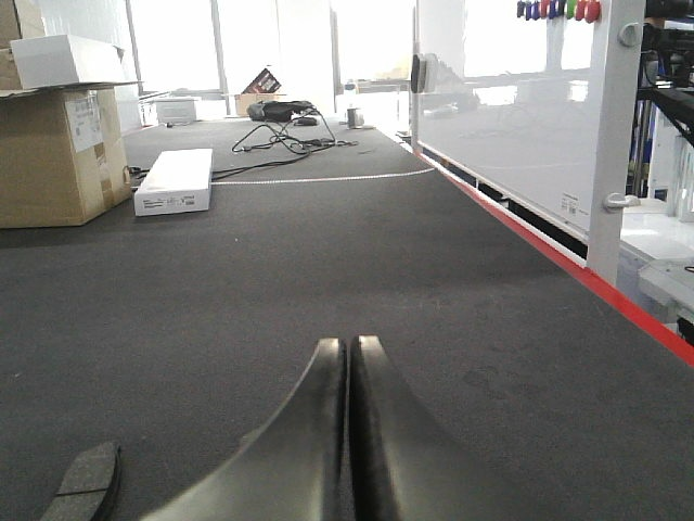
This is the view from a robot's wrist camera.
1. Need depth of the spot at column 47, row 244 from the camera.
Roughly 90.5 centimeters
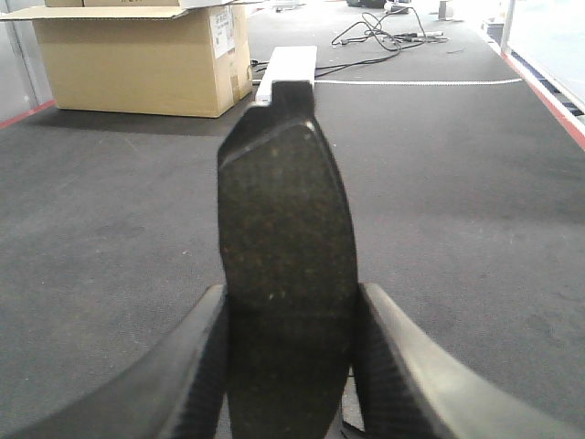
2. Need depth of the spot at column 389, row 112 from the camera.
Roughly 108.4 centimeters
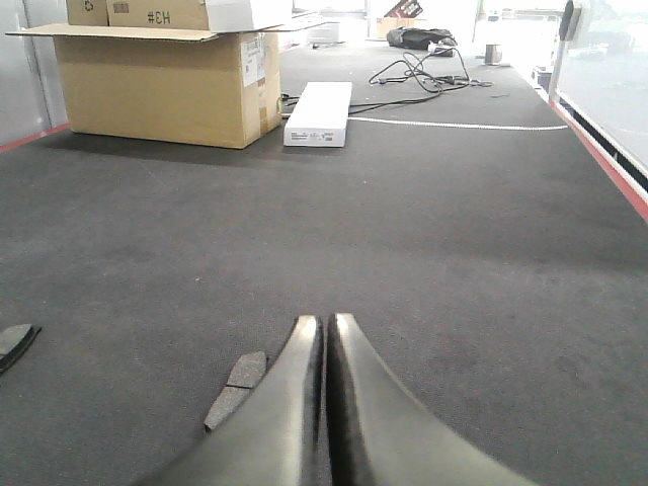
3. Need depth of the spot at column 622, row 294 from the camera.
Roughly 60.0 centimeters
